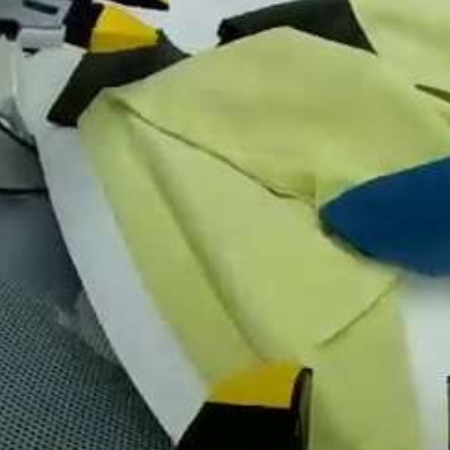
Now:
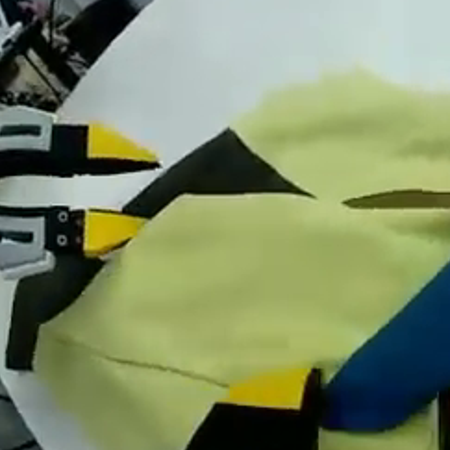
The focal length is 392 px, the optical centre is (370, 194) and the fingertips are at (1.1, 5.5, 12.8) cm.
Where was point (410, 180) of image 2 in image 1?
out of view
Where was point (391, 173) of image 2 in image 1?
out of view
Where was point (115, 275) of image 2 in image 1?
[197, 66]
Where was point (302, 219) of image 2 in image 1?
[372, 78]
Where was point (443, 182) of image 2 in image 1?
out of view
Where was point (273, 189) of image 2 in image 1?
[361, 49]
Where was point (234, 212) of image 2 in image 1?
[320, 53]
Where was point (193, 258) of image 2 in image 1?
[267, 72]
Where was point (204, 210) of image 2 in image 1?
[296, 42]
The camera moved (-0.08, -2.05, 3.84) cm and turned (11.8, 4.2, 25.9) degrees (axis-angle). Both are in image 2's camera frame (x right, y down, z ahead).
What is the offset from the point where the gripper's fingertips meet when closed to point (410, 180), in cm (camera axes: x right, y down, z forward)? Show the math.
Match in image 1: out of view, so can't triangulate
Depth by eye ≈ 17.0 cm
Right of the camera = (x − centre x) × depth ÷ focal length = (410 − 370) × 17.0 ÷ 392 = 1.7 cm
Down from the camera = (y − centre y) × depth ÷ focal length = (180 − 194) × 17.0 ÷ 392 = -0.6 cm
Offset = (right, down, depth) − fingertips = (1.7, -0.6, 17.0) − (1.1, 5.5, 12.8) = (0.6, -6.1, 4.2) cm
Would closing now pinch that exact spot? no
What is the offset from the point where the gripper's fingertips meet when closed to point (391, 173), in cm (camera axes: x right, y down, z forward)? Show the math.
Match in image 1: out of view, so can't triangulate
Depth by eye ≈ 17.5 cm
Right of the camera = (x − centre x) × depth ÷ focal length = (391 − 370) × 17.5 ÷ 392 = 0.9 cm
Down from the camera = (y − centre y) × depth ÷ focal length = (173 − 194) × 17.5 ÷ 392 = -0.9 cm
Offset = (right, down, depth) − fingertips = (0.9, -0.9, 17.5) − (1.1, 5.5, 12.8) = (-0.2, -6.4, 4.7) cm
Would closing now pinch that exact spot? no
